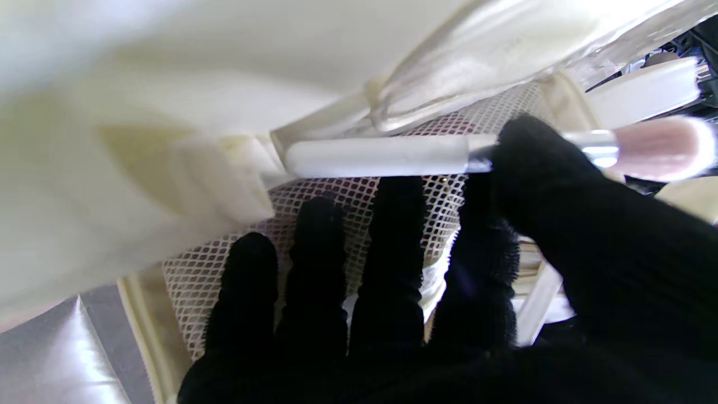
For this image, determine the depth of the point at 94,362. Report lengths in inches. Just the number.
14.5

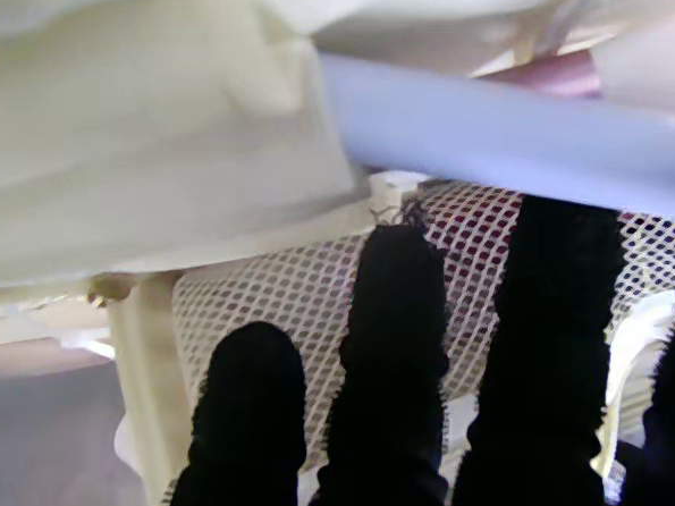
For this image, determine the depth of the point at 41,412. Report lengths in inches. Just the number.
22.5

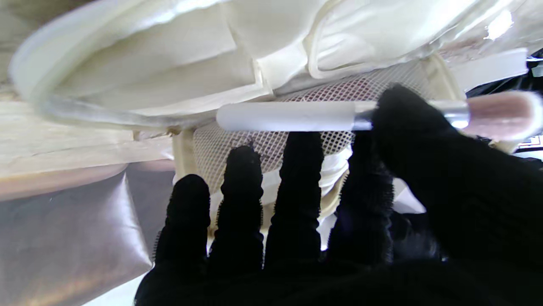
For this image, determine the depth of the point at 4,109. Report lengths in inches. Just the number.
5.5

